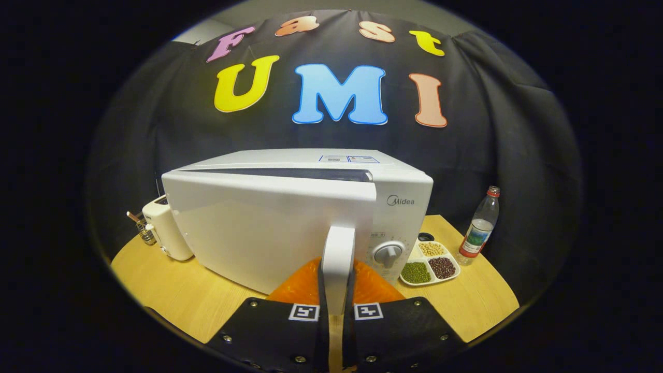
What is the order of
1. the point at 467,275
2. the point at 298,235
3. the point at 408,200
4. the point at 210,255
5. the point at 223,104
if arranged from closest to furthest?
the point at 298,235, the point at 408,200, the point at 210,255, the point at 467,275, the point at 223,104

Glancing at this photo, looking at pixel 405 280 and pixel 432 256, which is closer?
pixel 405 280

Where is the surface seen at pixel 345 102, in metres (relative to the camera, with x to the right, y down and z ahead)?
(0.030, -0.378, 0.532)

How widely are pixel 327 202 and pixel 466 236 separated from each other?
35.3cm

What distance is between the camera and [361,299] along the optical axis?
76 millimetres

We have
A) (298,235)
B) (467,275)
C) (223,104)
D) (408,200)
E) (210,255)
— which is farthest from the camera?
(223,104)

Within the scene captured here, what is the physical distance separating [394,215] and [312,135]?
51.5 centimetres

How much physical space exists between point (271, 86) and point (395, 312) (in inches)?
29.58

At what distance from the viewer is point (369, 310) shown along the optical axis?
61mm

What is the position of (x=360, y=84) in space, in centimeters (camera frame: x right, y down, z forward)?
(8.7, -46.4, 50.3)

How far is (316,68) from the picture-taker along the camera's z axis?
0.475m

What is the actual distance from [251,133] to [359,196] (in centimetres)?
63.0

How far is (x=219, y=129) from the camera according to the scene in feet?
1.771

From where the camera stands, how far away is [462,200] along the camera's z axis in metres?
0.618

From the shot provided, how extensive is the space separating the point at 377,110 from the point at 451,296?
26.22 inches

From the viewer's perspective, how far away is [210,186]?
0.126 meters

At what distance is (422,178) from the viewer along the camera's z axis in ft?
0.486

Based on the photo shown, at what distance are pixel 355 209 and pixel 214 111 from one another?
78.9cm

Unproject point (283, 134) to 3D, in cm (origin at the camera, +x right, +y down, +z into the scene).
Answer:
(-20.0, -24.9, 57.4)

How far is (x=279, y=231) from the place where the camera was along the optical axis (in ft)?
0.425

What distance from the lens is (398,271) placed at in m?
0.204
